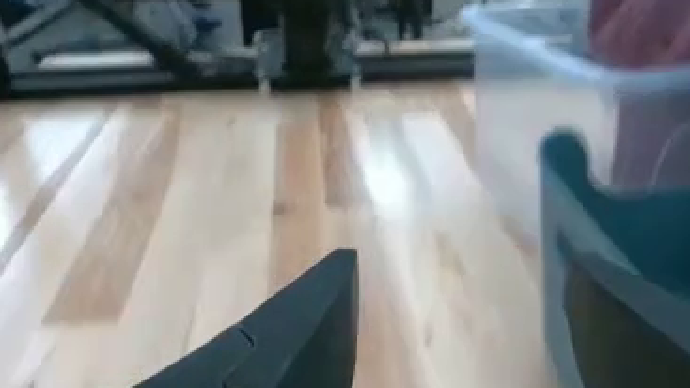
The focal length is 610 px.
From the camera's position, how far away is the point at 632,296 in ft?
0.266

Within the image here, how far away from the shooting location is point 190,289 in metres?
0.413

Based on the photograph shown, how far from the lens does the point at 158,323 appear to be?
0.385 metres

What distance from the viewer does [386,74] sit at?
76.6 cm

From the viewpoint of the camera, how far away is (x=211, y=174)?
55.5cm

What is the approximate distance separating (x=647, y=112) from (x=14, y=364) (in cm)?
37.7

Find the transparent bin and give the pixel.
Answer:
(553, 87)

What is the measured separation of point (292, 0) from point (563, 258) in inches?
20.02

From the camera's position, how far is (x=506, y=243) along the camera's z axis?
44.1 cm

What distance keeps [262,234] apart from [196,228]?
0.168ft

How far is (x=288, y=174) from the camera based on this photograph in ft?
1.805

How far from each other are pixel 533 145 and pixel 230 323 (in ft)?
0.738

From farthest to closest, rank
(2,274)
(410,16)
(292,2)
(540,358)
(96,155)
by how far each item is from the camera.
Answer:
(410,16) > (292,2) > (96,155) > (2,274) > (540,358)

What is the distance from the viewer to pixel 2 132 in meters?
0.658

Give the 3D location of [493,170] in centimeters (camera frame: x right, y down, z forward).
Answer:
(12.0, -1.9, 48.2)

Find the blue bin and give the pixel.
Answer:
(647, 258)

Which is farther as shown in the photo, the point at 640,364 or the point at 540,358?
the point at 540,358

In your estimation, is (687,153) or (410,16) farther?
(410,16)

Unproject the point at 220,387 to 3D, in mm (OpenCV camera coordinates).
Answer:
(-12, 19, 63)
